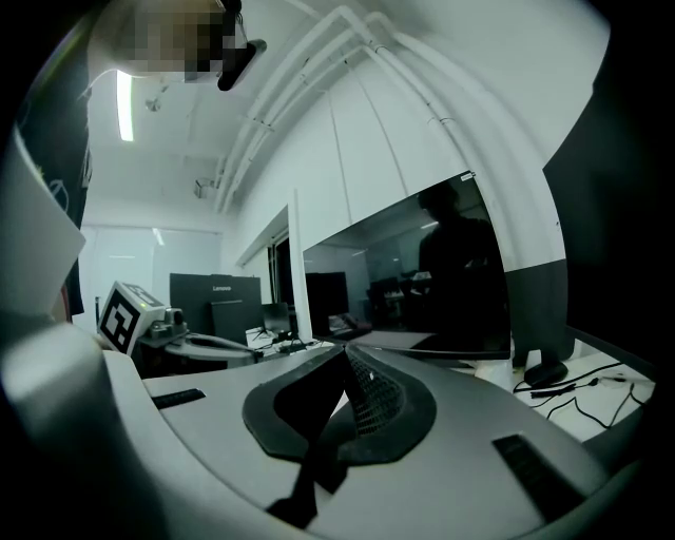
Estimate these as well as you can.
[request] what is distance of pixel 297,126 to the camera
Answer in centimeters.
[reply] It's about 127.7 cm away.
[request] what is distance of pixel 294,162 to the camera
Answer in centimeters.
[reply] It's about 123.3 cm away.
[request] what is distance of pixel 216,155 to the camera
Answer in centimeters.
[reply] It's about 170.6 cm away.
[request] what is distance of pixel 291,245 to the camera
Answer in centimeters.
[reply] It's about 113.4 cm away.
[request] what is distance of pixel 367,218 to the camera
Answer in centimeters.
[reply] It's about 42.4 cm away.
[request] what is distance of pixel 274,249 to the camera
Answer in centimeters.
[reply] It's about 186.5 cm away.
